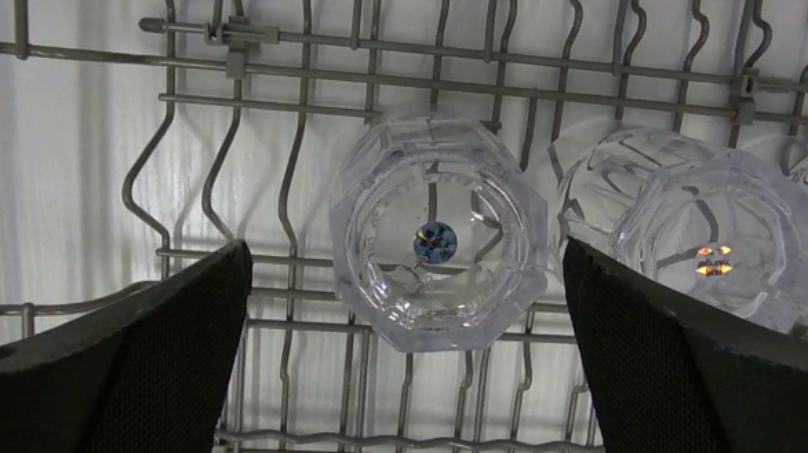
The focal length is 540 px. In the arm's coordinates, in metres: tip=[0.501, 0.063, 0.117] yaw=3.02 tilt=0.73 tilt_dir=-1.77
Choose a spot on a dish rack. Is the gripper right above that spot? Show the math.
Dish rack: at (494, 424)
Where the gripper would land: (402, 242)
Offset right in the image: about 0.050 m
Offset up in the image: about -0.121 m
Image right, in the arm's axes = (cos(yaw), sin(yaw)) = (cos(3.02), sin(3.02)) = (-0.993, 0.121)
Image up, in the arm's axes = (-sin(yaw), cos(yaw)) = (-0.121, -0.993)
Move = offset right * image right + offset up * image up = 0.050 * (-0.993, 0.121) + (-0.121) * (-0.121, -0.993) = (-0.035, 0.126) m
New position = tip + move = (0.501, 0.063) + (-0.035, 0.126) = (0.466, 0.189) m
Length of the move = sqrt((-0.035)^2 + 0.126^2) = 0.131 m
Lined up (within 0.02 m)? 0.131 >= 0.02, so no
